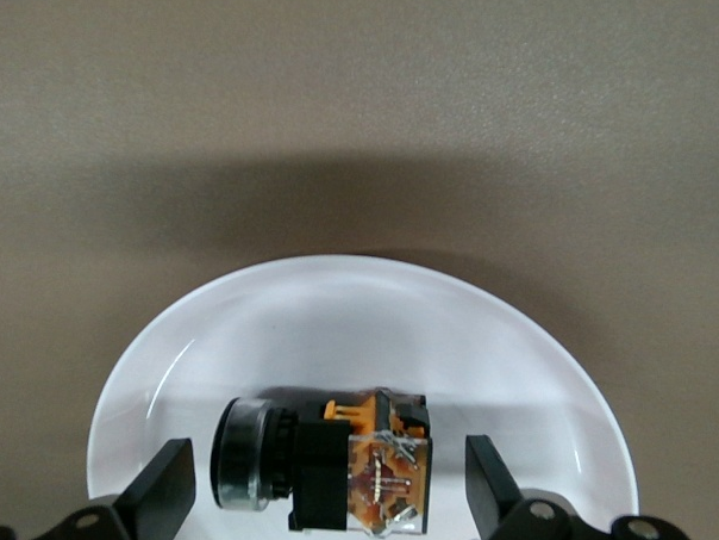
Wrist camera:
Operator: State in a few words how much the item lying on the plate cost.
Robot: Can't tell from the photo
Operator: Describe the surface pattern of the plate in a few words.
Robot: Plain, glossy white
Operator: How far away does the plate at (357, 311) sit from the point where this was shot, in centimeters? A rough figure will do. Say it as you would aloud.
Robot: sixteen centimetres
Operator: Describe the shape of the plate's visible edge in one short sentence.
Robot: The plate's visible edge is a smooth, rounded curve.
